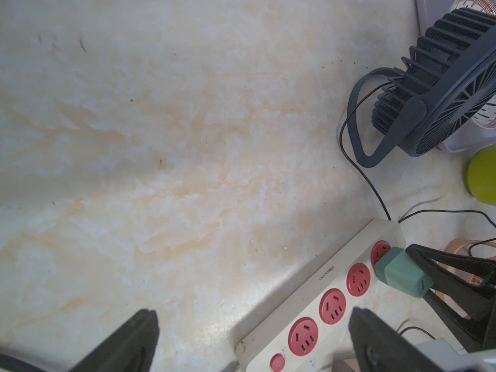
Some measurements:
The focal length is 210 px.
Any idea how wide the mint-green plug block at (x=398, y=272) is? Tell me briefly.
I'd say 3.3 cm.
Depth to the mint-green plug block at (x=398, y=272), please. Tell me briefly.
It's roughly 22.1 cm from the lens.
